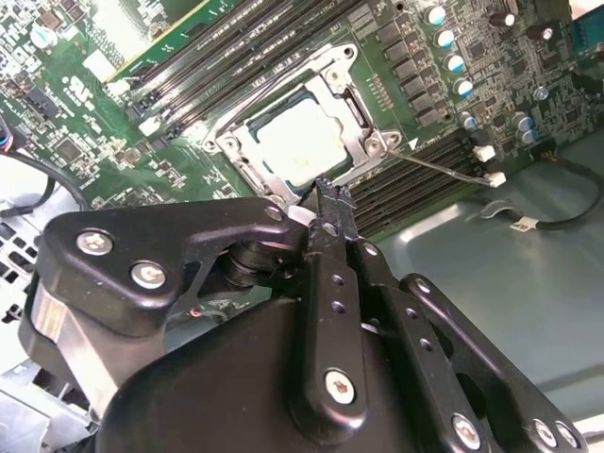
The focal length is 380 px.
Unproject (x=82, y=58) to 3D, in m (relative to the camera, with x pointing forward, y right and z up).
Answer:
(0.197, -0.116, 0.088)

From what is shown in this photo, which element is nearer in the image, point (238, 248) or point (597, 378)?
point (238, 248)

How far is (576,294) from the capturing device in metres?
0.165

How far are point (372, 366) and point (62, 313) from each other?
0.061 metres

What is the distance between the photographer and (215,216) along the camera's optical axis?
9.8 cm

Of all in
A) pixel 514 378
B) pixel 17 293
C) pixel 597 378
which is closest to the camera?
pixel 514 378

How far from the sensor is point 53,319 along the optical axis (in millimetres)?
70

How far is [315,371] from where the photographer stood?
63 millimetres

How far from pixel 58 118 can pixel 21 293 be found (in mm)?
100

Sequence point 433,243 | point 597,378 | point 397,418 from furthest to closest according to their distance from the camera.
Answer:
point 433,243, point 597,378, point 397,418

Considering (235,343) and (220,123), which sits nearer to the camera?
(235,343)

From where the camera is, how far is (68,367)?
0.246ft

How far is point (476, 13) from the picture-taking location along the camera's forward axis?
0.187 meters

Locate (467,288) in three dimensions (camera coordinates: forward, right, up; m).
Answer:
(0.199, 0.089, -0.034)

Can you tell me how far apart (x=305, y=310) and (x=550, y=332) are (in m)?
0.135

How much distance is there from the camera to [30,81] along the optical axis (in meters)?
0.202

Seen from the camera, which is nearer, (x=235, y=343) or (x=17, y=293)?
(x=235, y=343)

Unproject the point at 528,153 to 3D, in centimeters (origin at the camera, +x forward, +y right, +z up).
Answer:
(22.9, 14.1, 4.4)

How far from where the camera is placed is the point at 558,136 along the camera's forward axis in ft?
0.732

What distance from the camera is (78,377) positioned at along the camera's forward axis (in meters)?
0.067

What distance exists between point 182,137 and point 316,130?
0.260 ft
